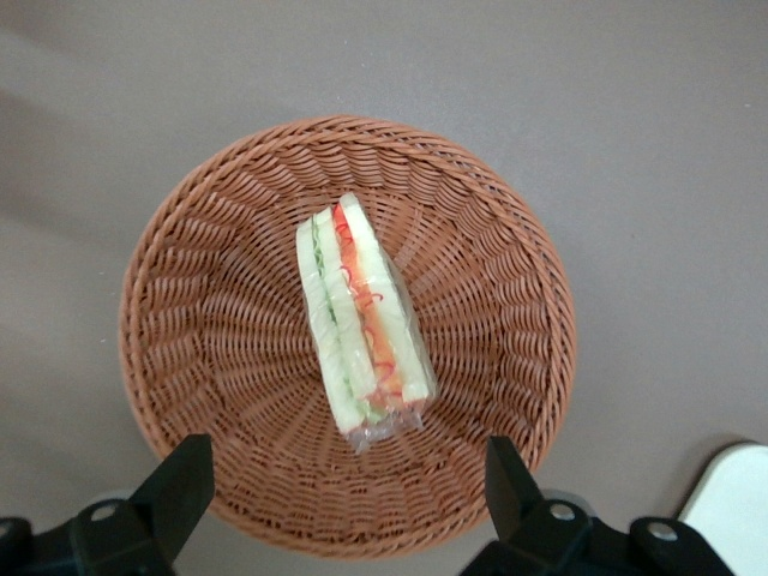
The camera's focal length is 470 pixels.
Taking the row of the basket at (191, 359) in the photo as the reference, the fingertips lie below it.
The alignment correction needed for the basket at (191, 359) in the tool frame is 5.1in left and 0.9in down.
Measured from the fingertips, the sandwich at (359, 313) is 3.6in away.
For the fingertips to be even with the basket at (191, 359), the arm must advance 6.8in.
